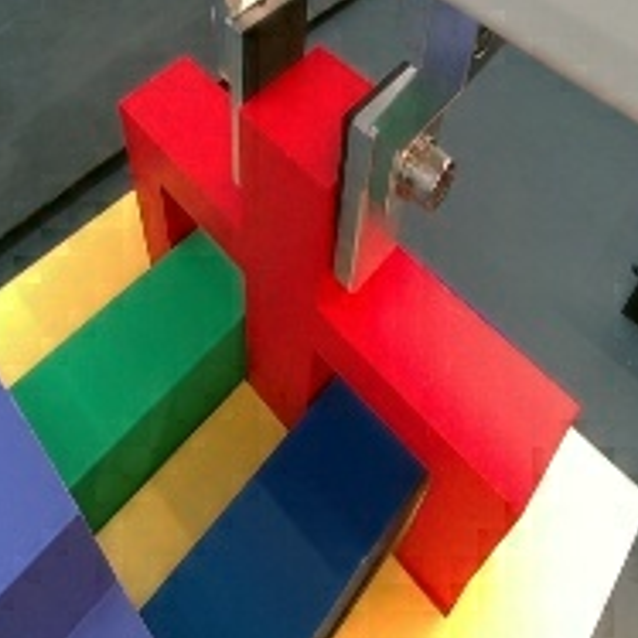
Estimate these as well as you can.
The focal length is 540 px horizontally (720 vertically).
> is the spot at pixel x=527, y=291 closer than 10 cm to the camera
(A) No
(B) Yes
A
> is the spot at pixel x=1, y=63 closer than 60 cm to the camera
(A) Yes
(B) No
A
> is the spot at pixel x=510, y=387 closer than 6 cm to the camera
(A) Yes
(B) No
B
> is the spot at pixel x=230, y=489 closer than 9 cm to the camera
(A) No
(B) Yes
A
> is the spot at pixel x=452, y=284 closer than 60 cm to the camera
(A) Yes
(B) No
A
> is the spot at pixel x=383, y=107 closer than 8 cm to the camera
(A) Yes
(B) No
B
